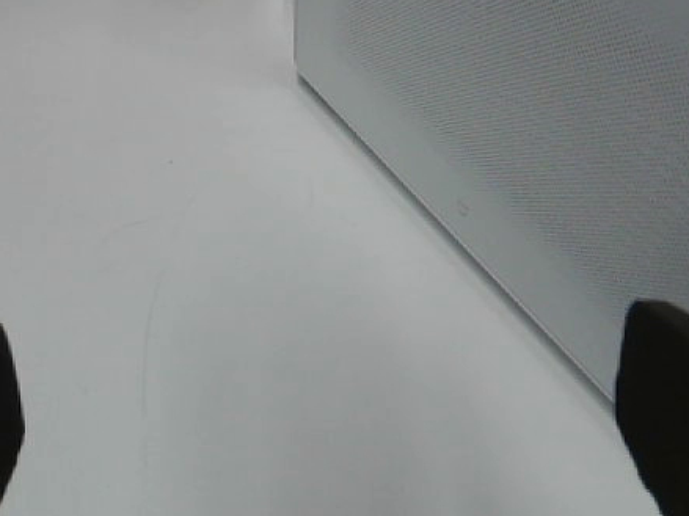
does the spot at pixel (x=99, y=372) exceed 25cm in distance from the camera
yes
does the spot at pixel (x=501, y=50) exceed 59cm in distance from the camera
no
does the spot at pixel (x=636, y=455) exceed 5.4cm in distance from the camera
yes
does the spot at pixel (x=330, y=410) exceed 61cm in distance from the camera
no
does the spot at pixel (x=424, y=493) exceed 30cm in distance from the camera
yes
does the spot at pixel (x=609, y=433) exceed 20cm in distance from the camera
yes
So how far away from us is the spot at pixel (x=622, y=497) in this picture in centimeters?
around 38.7cm
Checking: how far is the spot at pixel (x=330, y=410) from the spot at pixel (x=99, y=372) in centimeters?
around 12.1cm
